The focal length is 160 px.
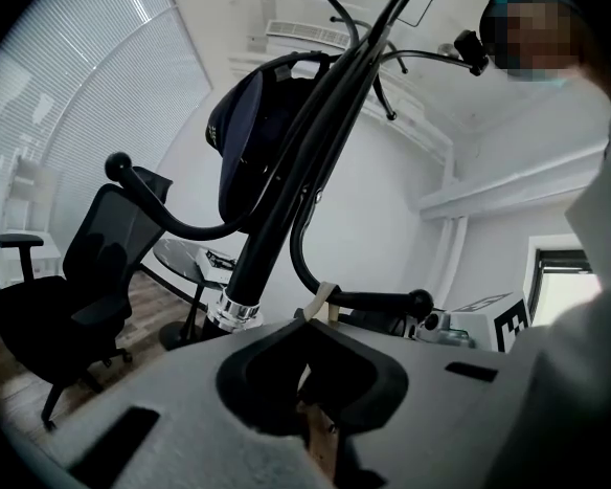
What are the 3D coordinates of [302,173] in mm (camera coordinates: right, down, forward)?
(-2, -61, 128)

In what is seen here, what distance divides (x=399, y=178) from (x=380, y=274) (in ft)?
3.65

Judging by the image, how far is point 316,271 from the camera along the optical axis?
1.51 metres

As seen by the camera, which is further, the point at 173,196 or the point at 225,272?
the point at 173,196

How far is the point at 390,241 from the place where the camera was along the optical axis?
1.56 m

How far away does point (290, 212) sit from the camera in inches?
5.01

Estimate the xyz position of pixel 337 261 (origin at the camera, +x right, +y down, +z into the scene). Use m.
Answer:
(0.311, 0.164, 1.519)

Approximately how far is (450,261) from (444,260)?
0.246ft

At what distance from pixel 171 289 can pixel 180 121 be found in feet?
6.14

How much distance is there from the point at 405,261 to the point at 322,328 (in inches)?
72.45

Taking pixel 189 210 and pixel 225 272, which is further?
pixel 189 210

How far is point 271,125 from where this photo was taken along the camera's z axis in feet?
0.57

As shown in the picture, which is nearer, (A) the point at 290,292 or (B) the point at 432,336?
(B) the point at 432,336

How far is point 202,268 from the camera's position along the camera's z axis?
754 millimetres

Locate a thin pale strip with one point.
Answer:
(320,293)

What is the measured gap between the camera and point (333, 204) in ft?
5.04

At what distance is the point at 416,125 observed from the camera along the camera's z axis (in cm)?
123.4

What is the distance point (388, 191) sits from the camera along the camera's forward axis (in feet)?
5.15
